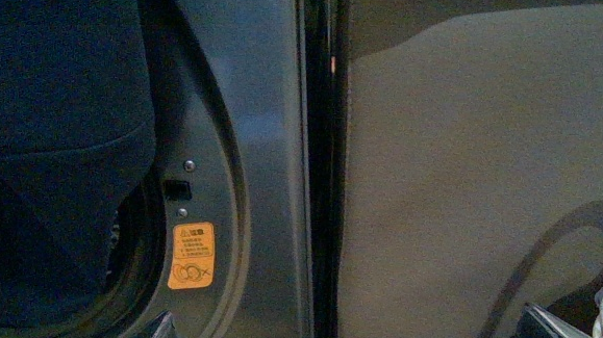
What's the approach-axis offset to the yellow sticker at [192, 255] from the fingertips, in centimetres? 18.8 cm forward.
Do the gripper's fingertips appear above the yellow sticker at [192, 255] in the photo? No.
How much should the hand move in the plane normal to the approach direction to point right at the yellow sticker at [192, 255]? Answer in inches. It's 3.7 in left and 4.4 in down in the gripper's frame.
